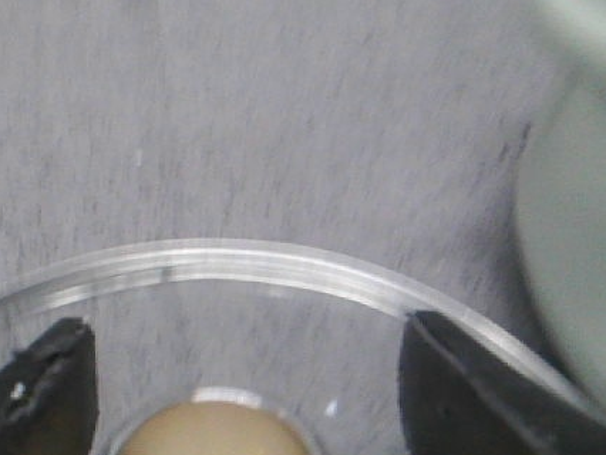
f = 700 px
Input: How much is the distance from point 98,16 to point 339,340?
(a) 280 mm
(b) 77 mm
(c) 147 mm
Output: (a)
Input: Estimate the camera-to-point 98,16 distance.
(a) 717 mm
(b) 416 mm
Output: (b)
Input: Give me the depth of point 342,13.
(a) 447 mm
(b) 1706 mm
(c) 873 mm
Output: (a)
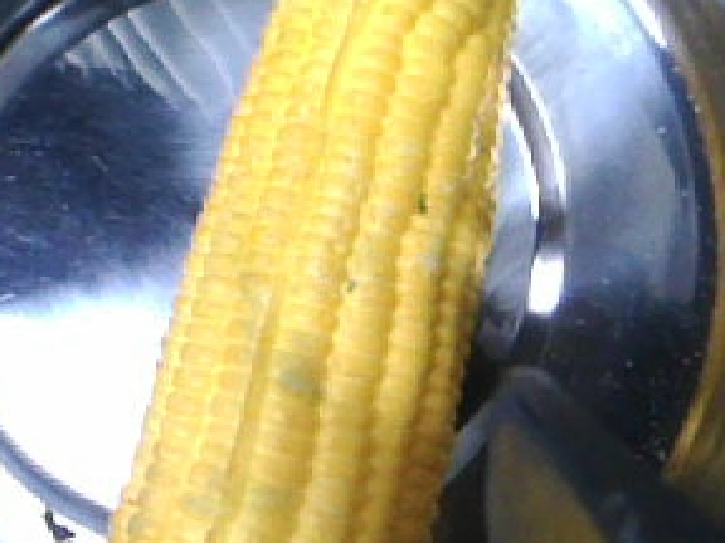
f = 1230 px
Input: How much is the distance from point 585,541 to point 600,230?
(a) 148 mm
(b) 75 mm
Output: (a)
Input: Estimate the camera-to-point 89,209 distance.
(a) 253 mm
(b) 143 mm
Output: (a)
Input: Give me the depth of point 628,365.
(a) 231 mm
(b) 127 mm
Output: (a)
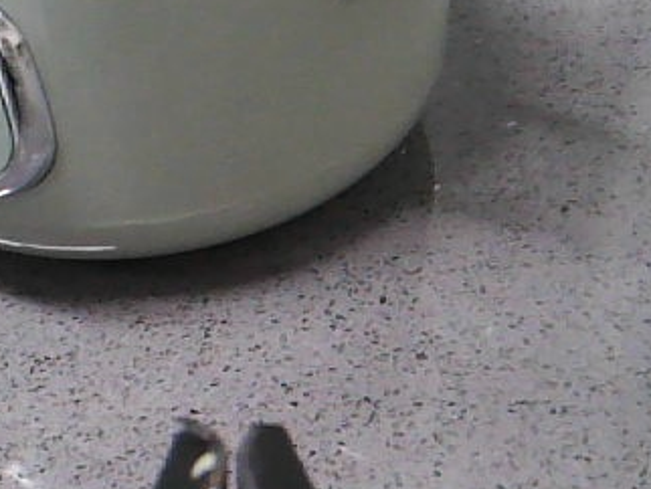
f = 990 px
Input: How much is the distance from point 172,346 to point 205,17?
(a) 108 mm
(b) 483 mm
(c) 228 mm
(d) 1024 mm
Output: (a)
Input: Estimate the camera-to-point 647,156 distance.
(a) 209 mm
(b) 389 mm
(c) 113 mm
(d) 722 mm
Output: (b)
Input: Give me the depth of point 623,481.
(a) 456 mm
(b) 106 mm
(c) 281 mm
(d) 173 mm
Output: (c)
